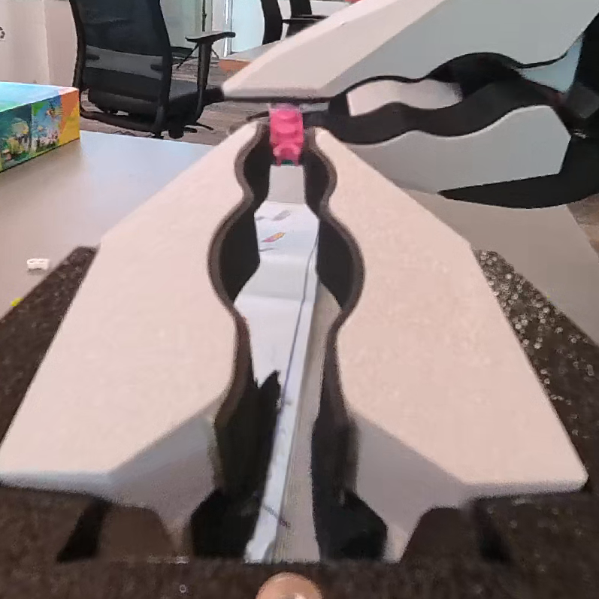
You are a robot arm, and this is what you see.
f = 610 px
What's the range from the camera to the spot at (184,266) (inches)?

3.6in.

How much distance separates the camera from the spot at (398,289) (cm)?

8.9cm.

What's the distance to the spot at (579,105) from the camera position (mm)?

176mm.

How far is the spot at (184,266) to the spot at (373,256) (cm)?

2.9cm.

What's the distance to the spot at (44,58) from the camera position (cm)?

407.8cm.

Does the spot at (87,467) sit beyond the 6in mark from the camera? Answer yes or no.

No.

